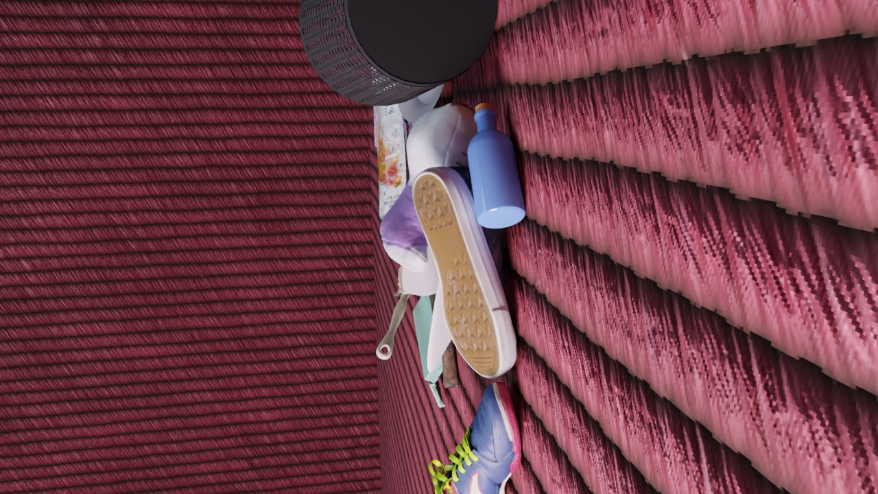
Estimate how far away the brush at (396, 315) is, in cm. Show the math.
Opposite edges: (402, 268), (377, 357)
Physical span across the view ≈ 17.6 cm
Span in pixels = √((402 − 377)² + (357 − 268)²) = 92 px
Focal length ≈ 630 px
Distance = focal length × physical span ÷ span in pixels = 630 × 17.6 ÷ 92 = 120.5 cm
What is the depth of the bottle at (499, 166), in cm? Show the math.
Opposite edges: (480, 103), (504, 228)
Physical span across the view ≈ 12.8 cm
Span in pixels = √((504 − 480)² + (228 − 103)²) = 127 px
Distance = focal length × physical span ÷ span in pixels = 630 × 12.8 ÷ 127 = 63.5 cm
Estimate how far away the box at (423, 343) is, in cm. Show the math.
Opposite edges: (424, 296), (438, 406)
Physical span across the view ≈ 20.3 cm
Span in pixels = √((438 − 424)² + (406 − 296)²) = 111 px
Distance = focal length × physical span ÷ span in pixels = 630 × 20.3 ÷ 111 = 115.2 cm
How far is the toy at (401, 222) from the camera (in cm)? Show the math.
Opposite edges: (451, 104), (401, 266)
Physical span across the view ≈ 20.3 cm
Span in pixels = √((451 − 401)² + (266 − 104)²) = 170 px
Distance = focal length × physical span ÷ span in pixels = 630 × 20.3 ÷ 170 = 75.2 cm
